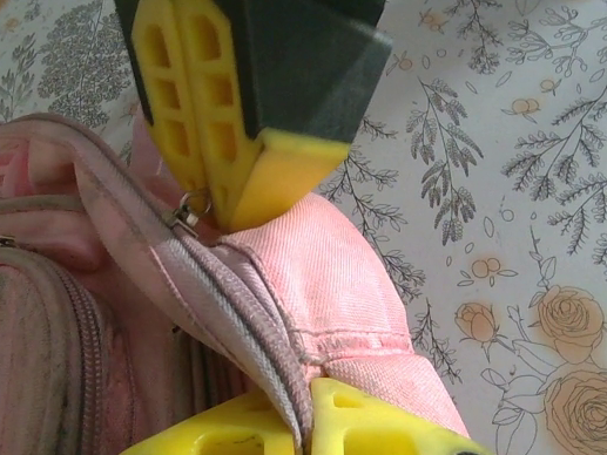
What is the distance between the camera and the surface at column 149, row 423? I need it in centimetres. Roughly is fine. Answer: 11 cm
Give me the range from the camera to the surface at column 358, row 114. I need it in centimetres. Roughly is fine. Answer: 12 cm
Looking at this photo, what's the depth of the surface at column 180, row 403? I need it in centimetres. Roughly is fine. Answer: 11 cm
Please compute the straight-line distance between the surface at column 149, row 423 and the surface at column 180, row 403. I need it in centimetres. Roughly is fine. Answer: 1 cm
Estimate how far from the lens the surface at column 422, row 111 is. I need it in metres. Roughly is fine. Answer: 0.27 m
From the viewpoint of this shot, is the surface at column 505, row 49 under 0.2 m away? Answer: no
